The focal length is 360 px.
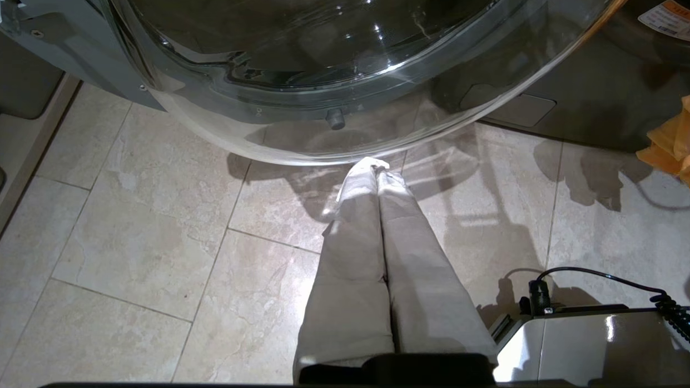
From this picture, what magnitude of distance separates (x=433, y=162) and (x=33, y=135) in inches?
35.05

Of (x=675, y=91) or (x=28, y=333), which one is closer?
(x=675, y=91)

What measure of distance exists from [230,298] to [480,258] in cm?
51.6

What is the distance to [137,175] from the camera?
80.5cm

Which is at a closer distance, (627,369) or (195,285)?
(627,369)

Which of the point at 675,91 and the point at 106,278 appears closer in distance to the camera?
the point at 675,91

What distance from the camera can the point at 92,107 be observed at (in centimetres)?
85.7

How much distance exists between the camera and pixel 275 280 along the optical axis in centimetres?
73.4

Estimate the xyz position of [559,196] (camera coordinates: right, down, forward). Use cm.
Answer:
(45.8, 0.6, 76.9)

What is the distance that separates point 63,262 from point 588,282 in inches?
42.86

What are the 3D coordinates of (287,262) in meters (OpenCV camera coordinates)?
(-0.118, 0.141, 0.744)

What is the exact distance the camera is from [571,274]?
0.724m

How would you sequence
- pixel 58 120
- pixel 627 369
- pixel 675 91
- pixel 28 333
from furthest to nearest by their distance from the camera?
pixel 58 120, pixel 28 333, pixel 675 91, pixel 627 369

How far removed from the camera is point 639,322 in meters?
0.474

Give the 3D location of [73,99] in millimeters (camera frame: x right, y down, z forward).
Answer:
(-653, -228, 861)

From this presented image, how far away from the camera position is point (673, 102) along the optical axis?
614 millimetres

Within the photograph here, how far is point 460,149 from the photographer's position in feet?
2.636

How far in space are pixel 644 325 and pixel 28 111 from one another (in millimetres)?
1179

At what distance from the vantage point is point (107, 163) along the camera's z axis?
81.6 cm

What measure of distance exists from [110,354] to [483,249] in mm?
778

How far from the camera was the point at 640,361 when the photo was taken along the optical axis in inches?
18.34

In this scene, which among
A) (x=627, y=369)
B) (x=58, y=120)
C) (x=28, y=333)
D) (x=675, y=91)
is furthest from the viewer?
(x=58, y=120)

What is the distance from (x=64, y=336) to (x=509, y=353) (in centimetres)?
82.2
